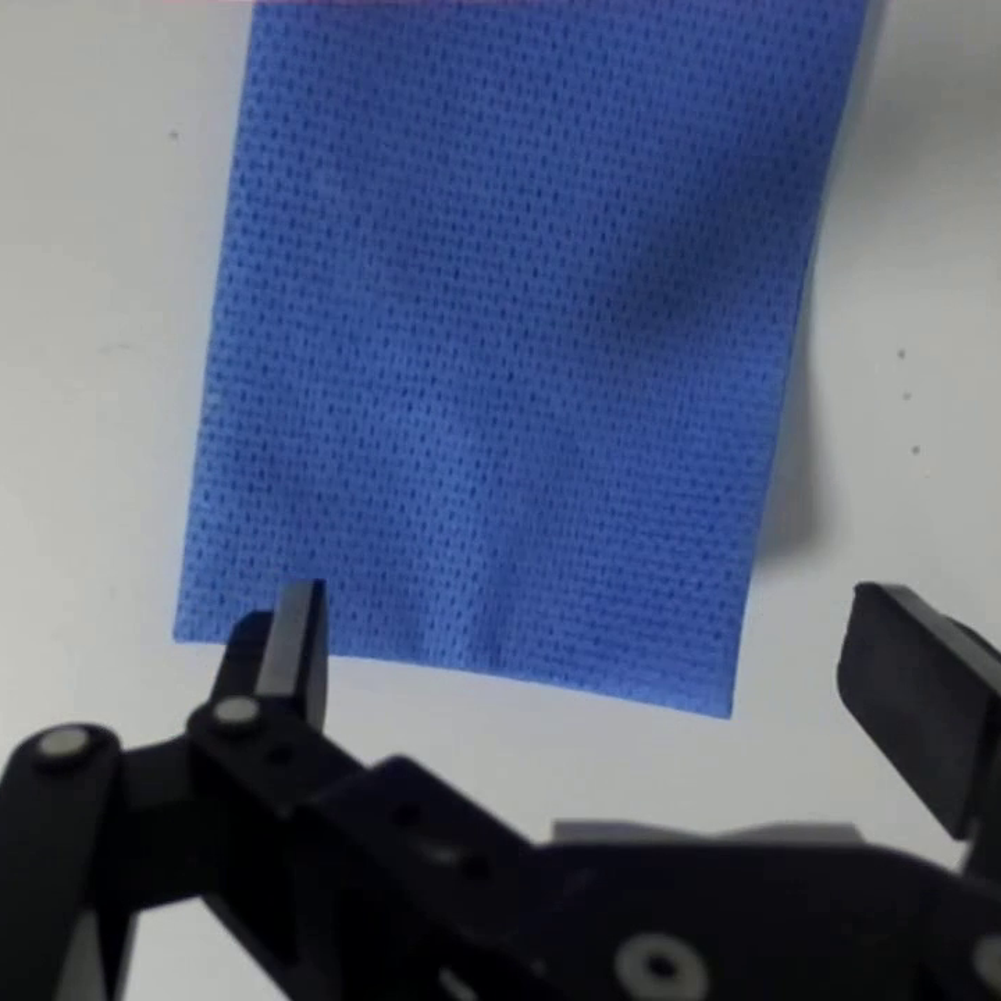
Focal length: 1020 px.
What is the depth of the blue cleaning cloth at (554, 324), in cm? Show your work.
Real size ≈ 13.2 cm
Edge pixels: (220, 278), (789, 357)
Size in the image = √((789 - 220)² + (357 - 278)²) = 574 px
Depth = focal length · real size / size in the image = 1020 · 13.2 / 574 = 23.5 cm
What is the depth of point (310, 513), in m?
0.230
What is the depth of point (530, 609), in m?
0.244
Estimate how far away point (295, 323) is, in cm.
22.1
